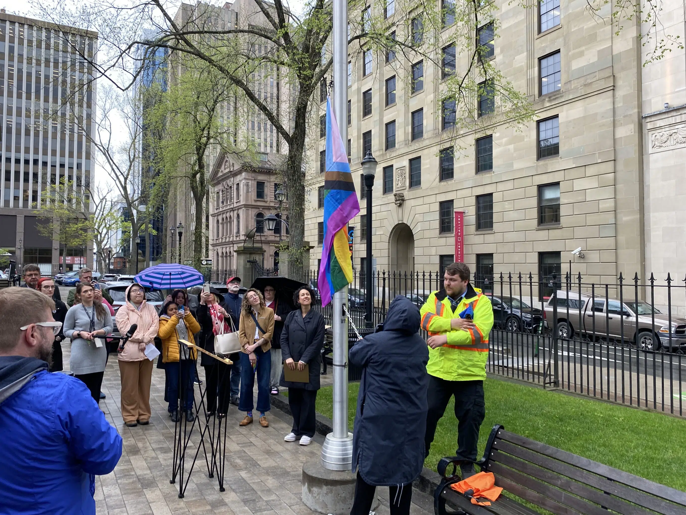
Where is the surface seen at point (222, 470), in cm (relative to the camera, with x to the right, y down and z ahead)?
(-128, 225, 505)

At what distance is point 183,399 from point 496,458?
16.7 feet

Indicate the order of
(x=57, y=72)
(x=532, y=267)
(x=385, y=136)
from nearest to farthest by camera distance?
(x=57, y=72) → (x=532, y=267) → (x=385, y=136)

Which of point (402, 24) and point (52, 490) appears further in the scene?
point (402, 24)

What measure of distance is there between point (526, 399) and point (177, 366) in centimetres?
592

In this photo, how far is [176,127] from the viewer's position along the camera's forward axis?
2419 cm

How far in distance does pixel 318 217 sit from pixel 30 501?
40322 millimetres

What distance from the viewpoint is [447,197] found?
29828 millimetres

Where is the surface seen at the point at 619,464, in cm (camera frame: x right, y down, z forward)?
(304, 227, 526)

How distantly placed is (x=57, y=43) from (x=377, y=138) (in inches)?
988

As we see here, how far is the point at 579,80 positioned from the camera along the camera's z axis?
2264 cm

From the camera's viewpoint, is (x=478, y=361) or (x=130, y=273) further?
(x=130, y=273)

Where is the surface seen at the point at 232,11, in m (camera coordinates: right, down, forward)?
(-4.47, -9.97, 19.42)

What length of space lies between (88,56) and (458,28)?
932 centimetres

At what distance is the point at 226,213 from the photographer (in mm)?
70625

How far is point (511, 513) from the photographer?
11.6 feet

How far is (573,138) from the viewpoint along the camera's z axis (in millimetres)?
22984

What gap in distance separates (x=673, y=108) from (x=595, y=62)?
4.27m

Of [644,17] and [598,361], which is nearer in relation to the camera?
[598,361]

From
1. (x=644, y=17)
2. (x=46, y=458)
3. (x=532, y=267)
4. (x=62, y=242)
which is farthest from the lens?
(x=62, y=242)

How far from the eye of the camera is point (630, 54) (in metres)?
20.7

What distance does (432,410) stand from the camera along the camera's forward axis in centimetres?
495

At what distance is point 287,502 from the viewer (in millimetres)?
4723
